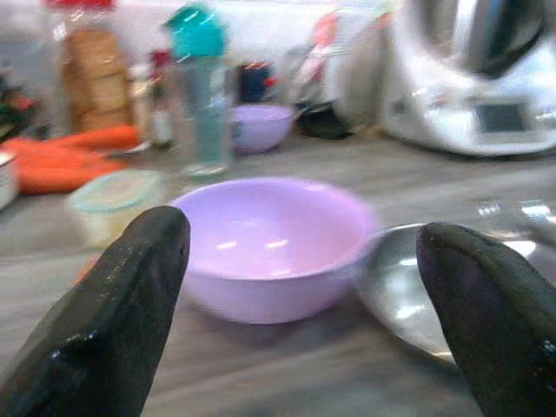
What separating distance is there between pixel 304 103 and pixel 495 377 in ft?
2.248

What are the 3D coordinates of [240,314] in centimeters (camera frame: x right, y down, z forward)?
(-2.4, 6.2, 20.5)

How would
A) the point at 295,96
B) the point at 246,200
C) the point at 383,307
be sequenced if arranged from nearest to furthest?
the point at 383,307, the point at 246,200, the point at 295,96

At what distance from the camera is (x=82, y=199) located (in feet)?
1.017

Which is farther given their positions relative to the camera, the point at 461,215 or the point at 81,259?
the point at 461,215

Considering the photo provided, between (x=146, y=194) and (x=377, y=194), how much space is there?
10.53 inches

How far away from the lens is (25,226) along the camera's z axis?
0.358m

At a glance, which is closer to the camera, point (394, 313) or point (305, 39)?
point (394, 313)

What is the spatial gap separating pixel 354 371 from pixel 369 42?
0.698m

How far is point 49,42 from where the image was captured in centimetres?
57.3

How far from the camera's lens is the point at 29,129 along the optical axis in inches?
21.42

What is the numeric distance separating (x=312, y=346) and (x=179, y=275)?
0.147 m

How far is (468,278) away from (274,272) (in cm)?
19.9

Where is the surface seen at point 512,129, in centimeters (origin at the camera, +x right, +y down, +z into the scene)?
(37.2, -12.5, 56.5)

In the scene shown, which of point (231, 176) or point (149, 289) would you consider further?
point (231, 176)

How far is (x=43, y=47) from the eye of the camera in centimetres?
58.5

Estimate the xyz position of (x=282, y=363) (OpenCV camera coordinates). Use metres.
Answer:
(0.001, 0.090, 0.205)

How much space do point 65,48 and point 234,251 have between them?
505 mm

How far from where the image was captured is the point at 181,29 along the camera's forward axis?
0.431 metres

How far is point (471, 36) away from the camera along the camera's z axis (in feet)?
1.888

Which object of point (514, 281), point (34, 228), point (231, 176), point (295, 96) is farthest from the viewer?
point (295, 96)

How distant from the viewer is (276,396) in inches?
7.31

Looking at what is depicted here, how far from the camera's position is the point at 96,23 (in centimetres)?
57.4
